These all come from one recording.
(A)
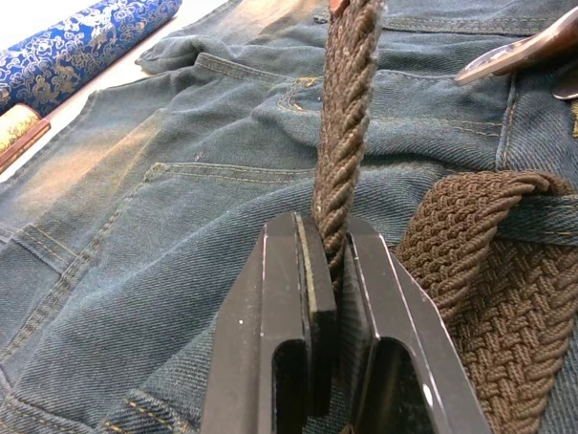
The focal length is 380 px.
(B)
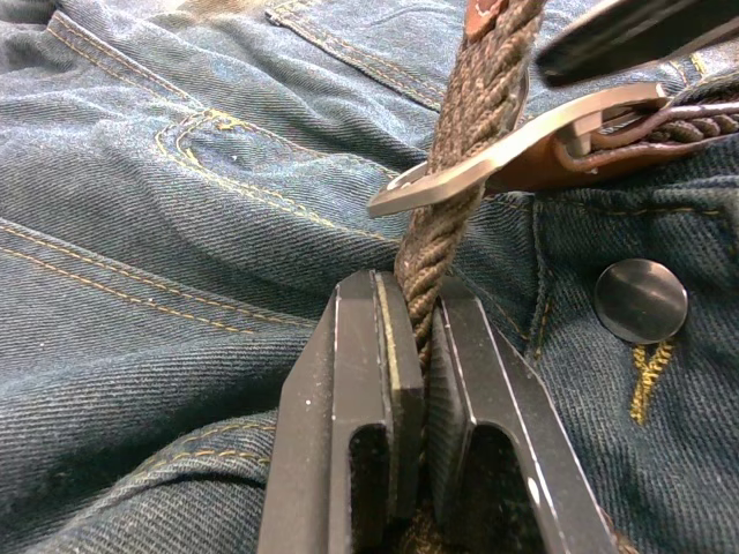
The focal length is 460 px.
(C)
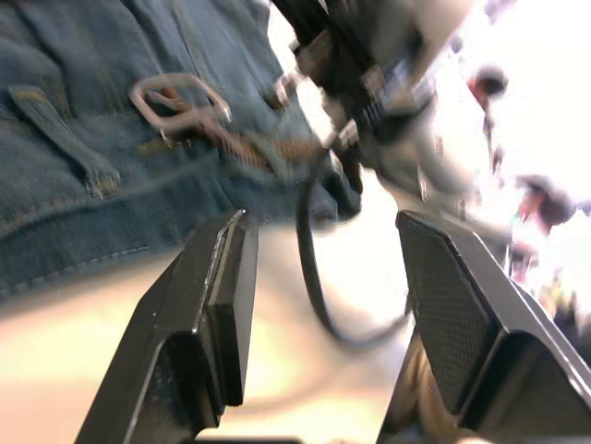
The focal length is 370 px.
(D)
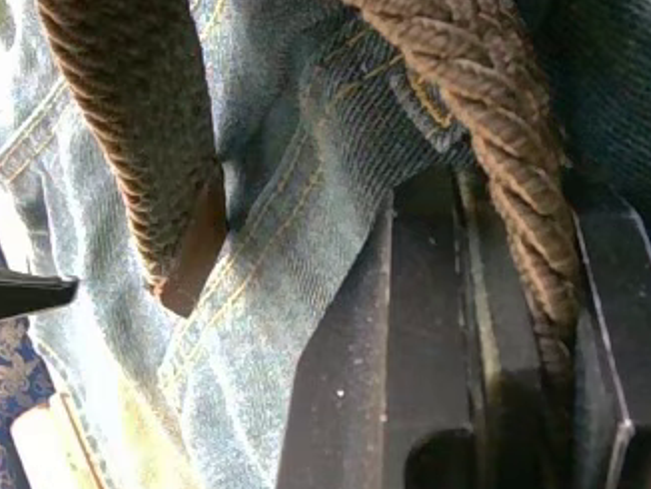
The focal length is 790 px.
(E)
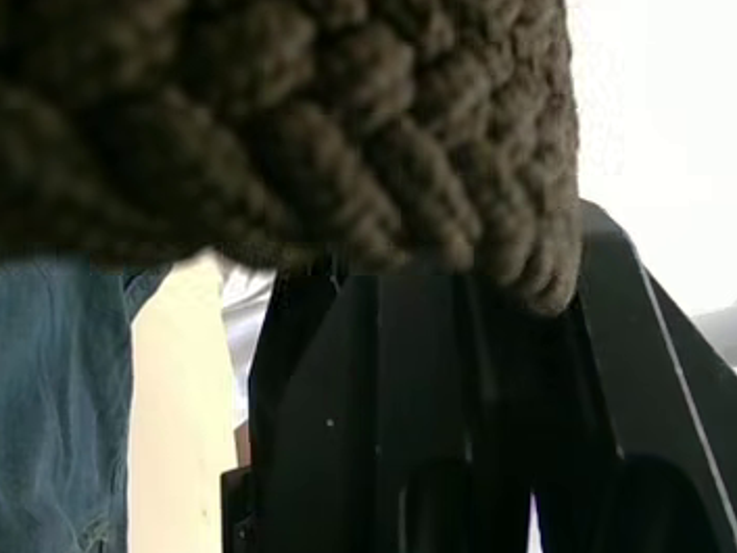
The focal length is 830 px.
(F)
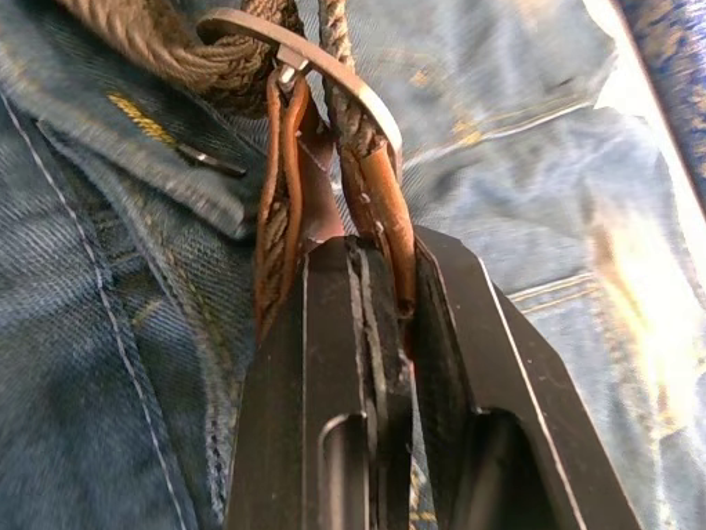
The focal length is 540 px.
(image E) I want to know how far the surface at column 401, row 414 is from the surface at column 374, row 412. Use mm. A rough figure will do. Estimated: 2 mm.
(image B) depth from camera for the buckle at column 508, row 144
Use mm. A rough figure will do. Its depth is about 68 mm.
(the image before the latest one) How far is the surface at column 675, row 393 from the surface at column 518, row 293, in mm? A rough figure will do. Best guess: 15 mm.
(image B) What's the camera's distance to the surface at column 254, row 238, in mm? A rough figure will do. I'd estimate 109 mm.
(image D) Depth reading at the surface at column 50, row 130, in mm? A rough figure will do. Roughly 274 mm.
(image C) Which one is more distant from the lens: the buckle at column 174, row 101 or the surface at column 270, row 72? That would be the surface at column 270, row 72.
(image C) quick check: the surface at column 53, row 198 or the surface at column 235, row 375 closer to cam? Pretty sure it's the surface at column 235, row 375.
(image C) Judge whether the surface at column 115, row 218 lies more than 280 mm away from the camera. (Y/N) N.
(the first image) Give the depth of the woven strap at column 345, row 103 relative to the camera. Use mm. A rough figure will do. The depth is 74 mm.
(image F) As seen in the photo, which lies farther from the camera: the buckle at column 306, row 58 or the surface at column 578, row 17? The surface at column 578, row 17 is farther.
